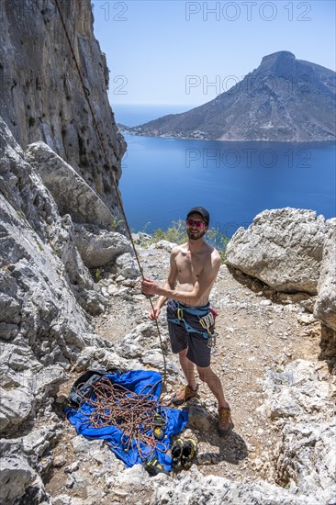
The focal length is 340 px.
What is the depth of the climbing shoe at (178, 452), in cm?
343.0
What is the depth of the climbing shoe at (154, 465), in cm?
320.3
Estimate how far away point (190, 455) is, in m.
3.45
